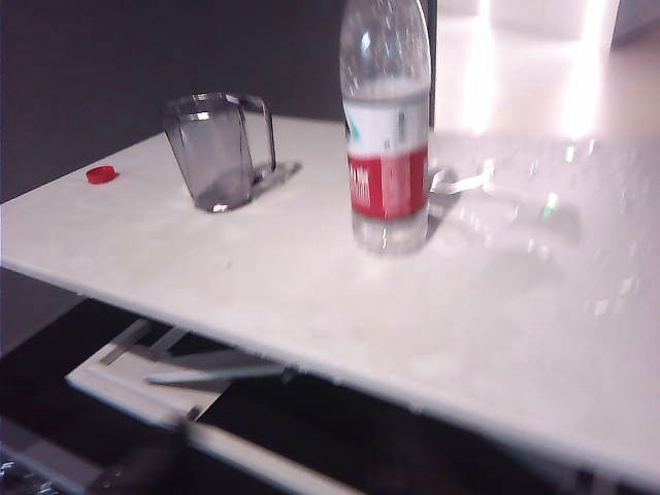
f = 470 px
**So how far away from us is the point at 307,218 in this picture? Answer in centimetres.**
Around 47.2 centimetres

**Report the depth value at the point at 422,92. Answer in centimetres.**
Around 33.3 centimetres

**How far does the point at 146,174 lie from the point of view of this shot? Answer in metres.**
Around 0.613 metres

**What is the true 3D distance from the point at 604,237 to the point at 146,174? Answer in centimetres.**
Around 52.7 centimetres

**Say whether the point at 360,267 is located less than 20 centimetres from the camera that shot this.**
No

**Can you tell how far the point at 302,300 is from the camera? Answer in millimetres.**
Around 358 millimetres

